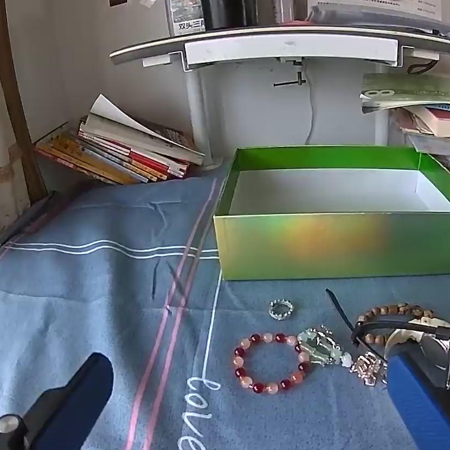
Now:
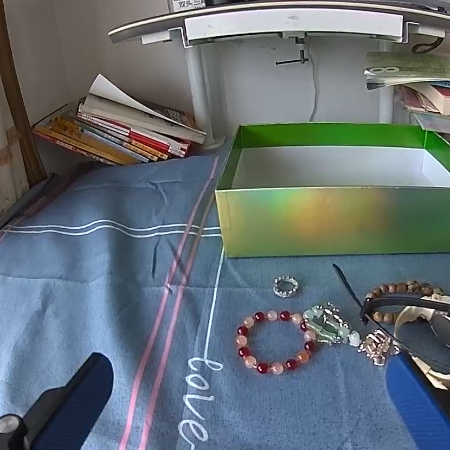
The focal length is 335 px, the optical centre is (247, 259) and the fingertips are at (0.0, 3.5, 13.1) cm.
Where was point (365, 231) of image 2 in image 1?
[358, 254]
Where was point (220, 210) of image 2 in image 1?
[218, 234]
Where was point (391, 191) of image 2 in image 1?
[383, 216]
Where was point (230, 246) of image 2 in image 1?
[227, 270]
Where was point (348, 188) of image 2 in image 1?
[342, 215]
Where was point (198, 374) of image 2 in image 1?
[197, 394]
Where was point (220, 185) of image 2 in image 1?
[218, 208]
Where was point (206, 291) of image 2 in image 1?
[204, 313]
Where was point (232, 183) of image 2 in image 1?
[230, 206]
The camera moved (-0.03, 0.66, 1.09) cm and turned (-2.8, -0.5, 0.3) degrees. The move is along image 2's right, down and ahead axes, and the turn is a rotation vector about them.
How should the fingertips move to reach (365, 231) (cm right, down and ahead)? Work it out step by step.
Match in image 1: (358, 254)
Lens distortion: small
Corrected for the turn = (358, 254) rotated by (2.8, 0.5, -0.3) degrees = (361, 237)
Shift in y = 237 − 231 = 6 px, too small to triangulate
Depth ≈ 28.9 cm
Right of the camera ≈ 10.6 cm
Down from the camera ≈ -2.6 cm
From the fingertips = (right, down, depth) − fingertips = (10.6, -2.6, 28.9) − (0.0, 3.5, 13.1) = (10.6, -6.1, 15.8) cm
Would closing now pinch that exact spot? no
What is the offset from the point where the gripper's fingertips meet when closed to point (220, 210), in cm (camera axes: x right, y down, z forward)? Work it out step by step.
Match in image 1: (218, 234)
Lens distortion: small
Corrected for the turn = (218, 234) rotated by (2.8, 0.5, -0.3) degrees = (221, 218)
Shift in y = 218 − 210 = 8 px, too small to triangulate
Depth ≈ 28.9 cm
Right of the camera = (x − centre x) × depth ÷ focal length = (220 − 247) × 28.9 ÷ 335 = -2.3 cm
Down from the camera = (y − centre y) × depth ÷ focal length = (210 − 259) × 28.9 ÷ 335 = -4.2 cm
From the fingertips = (right, down, depth) − fingertips = (-2.3, -4.2, 28.9) − (0.0, 3.5, 13.1) = (-2.3, -7.7, 15.8) cm
Would closing now pinch that exact spot? no
